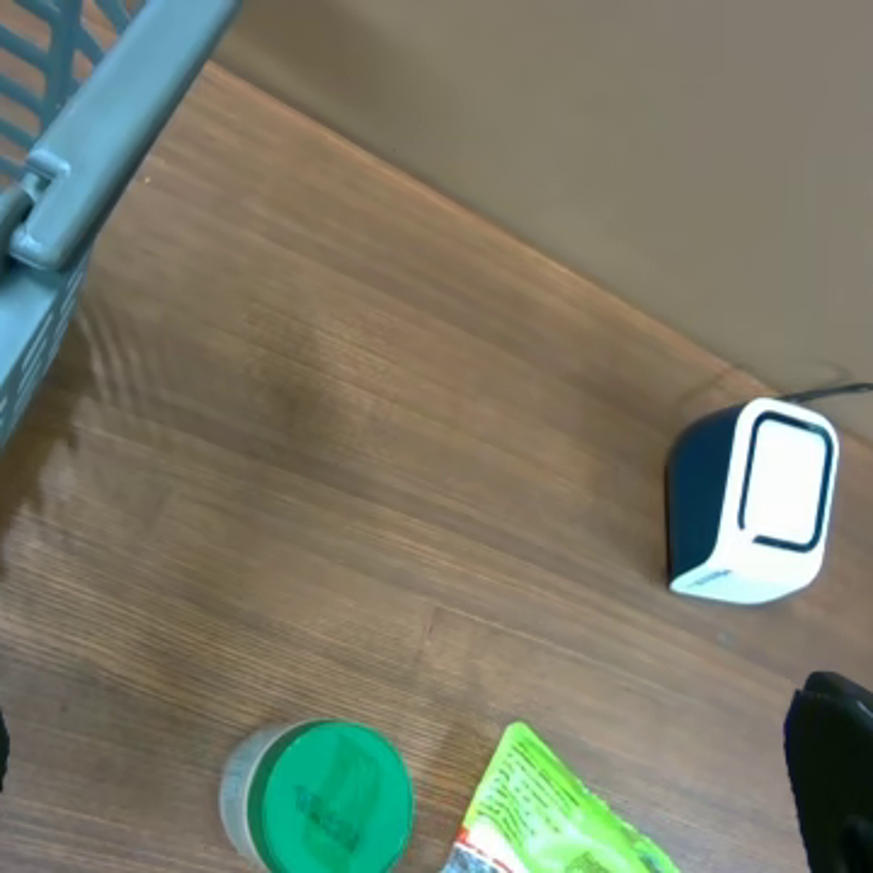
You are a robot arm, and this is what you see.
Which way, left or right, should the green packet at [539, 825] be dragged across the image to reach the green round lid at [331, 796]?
Left
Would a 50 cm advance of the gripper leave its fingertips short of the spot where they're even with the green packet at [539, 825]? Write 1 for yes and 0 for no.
0
